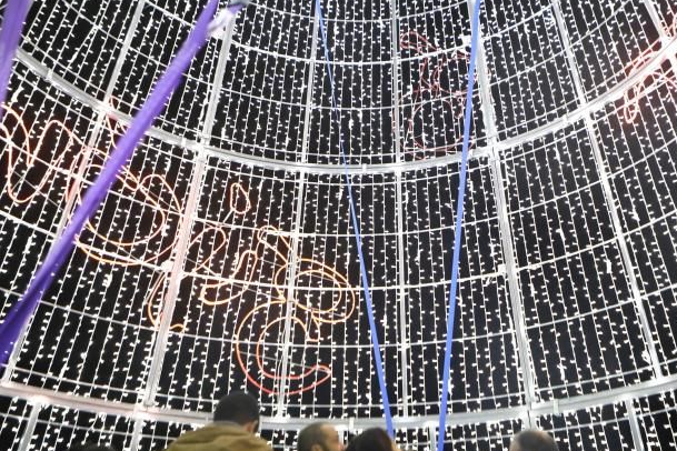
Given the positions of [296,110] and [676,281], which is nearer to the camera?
[676,281]

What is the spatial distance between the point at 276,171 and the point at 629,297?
745 cm

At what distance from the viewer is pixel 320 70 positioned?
16.2 meters

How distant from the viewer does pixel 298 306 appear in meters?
14.8

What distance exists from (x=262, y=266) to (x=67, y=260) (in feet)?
11.6

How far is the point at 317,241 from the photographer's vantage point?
15.3m

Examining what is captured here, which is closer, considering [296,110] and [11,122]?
[11,122]

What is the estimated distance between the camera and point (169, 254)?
46.9 feet

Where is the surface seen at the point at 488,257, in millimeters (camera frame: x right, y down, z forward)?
(2891, 607, 14024)

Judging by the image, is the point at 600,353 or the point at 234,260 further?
the point at 234,260

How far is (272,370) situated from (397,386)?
2377 mm

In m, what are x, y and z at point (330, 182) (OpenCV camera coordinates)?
(-0.15, -0.91, 15.66)

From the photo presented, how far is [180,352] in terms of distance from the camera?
1402 centimetres

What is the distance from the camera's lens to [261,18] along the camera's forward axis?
16220 millimetres

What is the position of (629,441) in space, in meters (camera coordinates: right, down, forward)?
(4.56, 3.39, 11.38)

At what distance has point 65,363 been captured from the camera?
506 inches

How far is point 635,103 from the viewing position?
40.8ft

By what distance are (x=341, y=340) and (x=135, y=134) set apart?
10.9m

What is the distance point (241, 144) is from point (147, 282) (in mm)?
3385

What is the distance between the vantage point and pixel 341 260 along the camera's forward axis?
1516 centimetres

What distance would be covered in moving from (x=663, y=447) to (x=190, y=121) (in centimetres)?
1039
